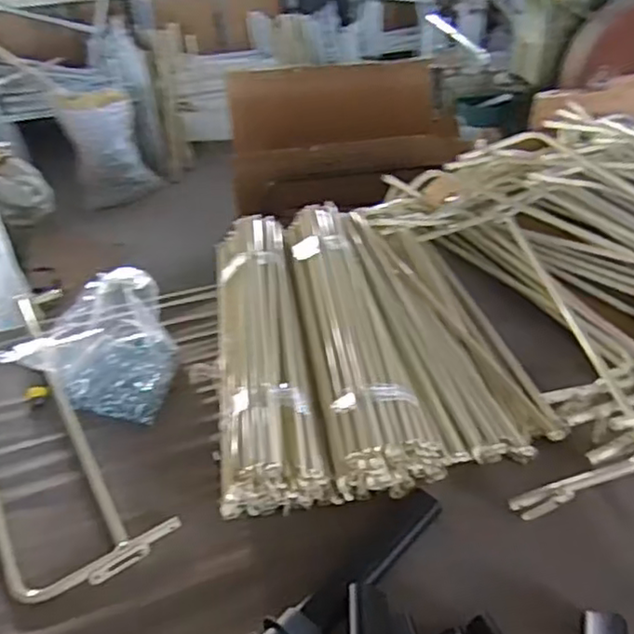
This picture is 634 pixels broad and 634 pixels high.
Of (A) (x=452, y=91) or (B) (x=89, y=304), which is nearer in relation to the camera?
(B) (x=89, y=304)

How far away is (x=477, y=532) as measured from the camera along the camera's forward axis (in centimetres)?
82.5

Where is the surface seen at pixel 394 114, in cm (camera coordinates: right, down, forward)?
(30.1, -78.2, 251.8)

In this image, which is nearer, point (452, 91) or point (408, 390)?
point (408, 390)

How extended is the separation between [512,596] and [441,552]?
9.6 cm

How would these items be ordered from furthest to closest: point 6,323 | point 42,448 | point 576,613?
point 6,323 > point 42,448 > point 576,613

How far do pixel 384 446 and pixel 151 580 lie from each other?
328mm

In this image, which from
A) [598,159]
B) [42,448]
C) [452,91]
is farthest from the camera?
[452,91]

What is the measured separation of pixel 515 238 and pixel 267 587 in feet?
2.58

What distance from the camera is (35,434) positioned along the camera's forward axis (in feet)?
3.48

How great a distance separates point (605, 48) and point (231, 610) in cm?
151.1

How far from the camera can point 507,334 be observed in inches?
47.73

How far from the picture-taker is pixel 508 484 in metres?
0.88

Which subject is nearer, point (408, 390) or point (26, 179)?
point (408, 390)

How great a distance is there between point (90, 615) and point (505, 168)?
1143 millimetres

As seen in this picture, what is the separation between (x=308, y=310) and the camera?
1121mm

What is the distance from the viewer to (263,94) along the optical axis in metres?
2.51

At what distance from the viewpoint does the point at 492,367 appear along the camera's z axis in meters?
1.03

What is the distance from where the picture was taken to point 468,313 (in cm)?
113.4

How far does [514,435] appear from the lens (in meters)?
0.90

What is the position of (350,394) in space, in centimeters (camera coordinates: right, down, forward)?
(4.9, 10.9, 93.3)

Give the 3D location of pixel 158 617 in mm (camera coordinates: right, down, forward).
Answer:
(-182, 349, 792)

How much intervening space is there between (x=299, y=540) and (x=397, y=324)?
38.7cm
